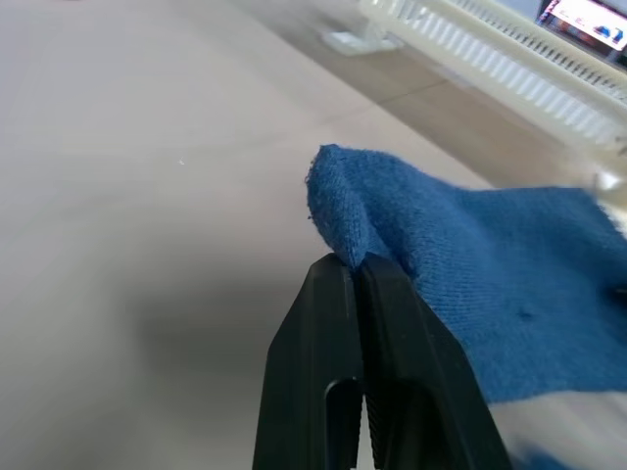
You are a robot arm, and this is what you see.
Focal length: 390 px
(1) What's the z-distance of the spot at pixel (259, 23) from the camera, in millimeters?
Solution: 409 mm
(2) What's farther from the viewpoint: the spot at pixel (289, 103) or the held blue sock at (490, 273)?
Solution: The spot at pixel (289, 103)
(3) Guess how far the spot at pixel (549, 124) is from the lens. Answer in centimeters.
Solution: 32.1 cm
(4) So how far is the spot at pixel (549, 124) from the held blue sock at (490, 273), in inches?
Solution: 10.4 in
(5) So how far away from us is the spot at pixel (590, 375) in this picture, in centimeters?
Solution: 12.5 cm
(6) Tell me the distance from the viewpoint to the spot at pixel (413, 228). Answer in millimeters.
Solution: 103 mm
